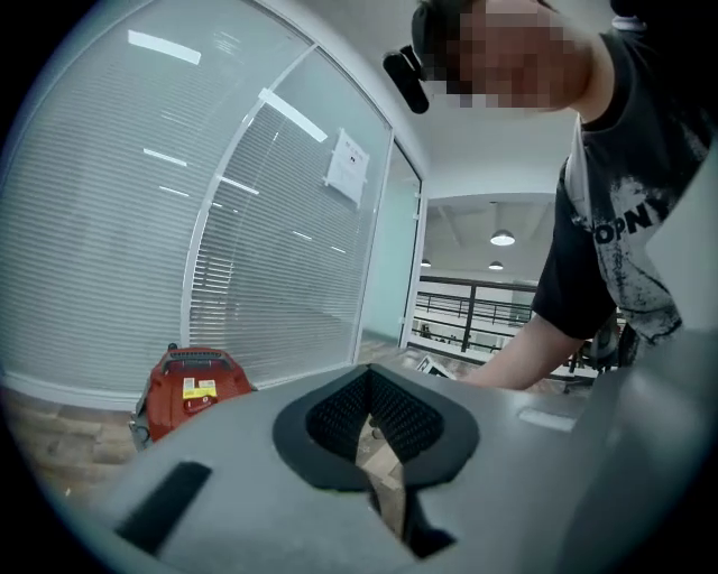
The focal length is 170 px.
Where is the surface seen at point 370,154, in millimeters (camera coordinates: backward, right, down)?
(-1167, 61, -1016)

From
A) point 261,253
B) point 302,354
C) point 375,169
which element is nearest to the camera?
point 261,253

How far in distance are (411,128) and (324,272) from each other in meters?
2.102

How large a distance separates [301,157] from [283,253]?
0.546 metres

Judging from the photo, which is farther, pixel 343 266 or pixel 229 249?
pixel 343 266

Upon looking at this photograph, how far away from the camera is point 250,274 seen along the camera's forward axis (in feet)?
2.215

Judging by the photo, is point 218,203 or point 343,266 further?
point 343,266

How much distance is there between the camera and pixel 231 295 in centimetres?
61.8

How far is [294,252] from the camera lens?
0.834 meters

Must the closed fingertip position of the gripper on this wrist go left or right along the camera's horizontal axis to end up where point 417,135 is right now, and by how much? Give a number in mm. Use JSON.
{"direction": "right", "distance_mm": 712}

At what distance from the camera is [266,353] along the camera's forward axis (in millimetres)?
750

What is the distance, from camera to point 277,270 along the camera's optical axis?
777 millimetres

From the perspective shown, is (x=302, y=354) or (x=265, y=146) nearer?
(x=265, y=146)

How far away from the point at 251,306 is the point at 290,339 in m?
0.281

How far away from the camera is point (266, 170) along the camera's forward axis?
653mm

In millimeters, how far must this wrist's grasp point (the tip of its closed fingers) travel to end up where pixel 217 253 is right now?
767

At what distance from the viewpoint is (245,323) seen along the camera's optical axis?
668 millimetres

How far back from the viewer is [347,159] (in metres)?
1.004

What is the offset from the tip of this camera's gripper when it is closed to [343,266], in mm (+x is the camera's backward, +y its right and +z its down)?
(-994, -135, -149)

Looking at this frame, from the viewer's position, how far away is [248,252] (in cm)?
65.9

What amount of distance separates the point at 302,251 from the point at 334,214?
0.323 meters

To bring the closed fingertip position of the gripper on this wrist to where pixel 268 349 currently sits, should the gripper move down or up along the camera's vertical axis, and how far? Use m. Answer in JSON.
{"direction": "down", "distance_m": 0.296}

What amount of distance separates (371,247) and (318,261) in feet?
1.599

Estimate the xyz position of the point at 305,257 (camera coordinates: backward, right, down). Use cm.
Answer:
(-88.8, -31.3, -12.8)

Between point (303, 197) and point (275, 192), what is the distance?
0.526 ft

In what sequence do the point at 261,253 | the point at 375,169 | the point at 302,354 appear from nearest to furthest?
the point at 261,253, the point at 302,354, the point at 375,169

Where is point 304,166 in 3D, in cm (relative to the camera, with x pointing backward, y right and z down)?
(-80.0, -32.2, -63.1)
